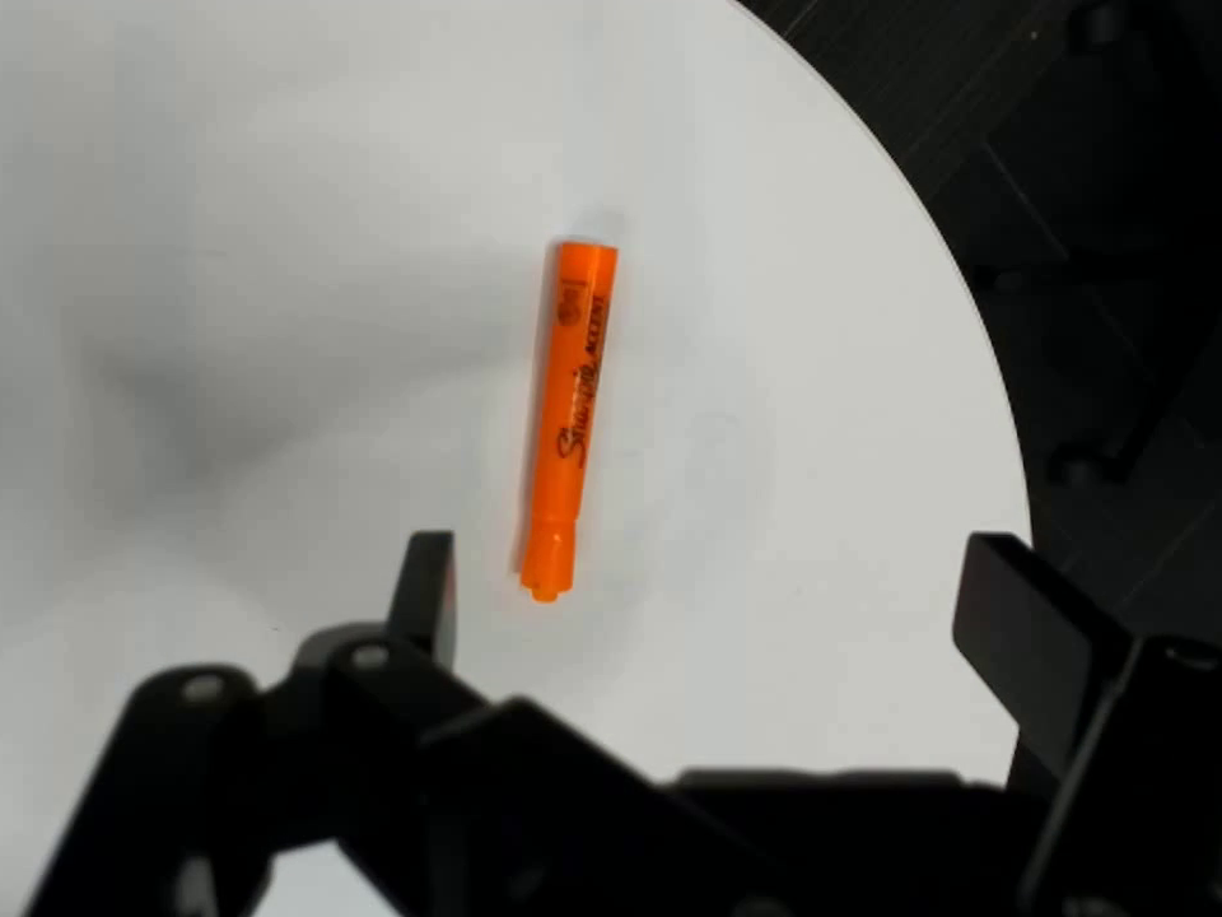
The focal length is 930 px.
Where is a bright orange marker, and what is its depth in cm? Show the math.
Pixel: (587, 263)
Endpoints: (540, 600), (589, 244)
Apparent size = √((589 − 540)² + (600 − 244)²) = 359 px
True size ≈ 12.1 cm
Depth = focal length × true size ÷ apparent size = 930 × 12.1 ÷ 359 = 31.3 cm
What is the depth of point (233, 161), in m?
0.27
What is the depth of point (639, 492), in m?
0.33
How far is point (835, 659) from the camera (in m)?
0.38
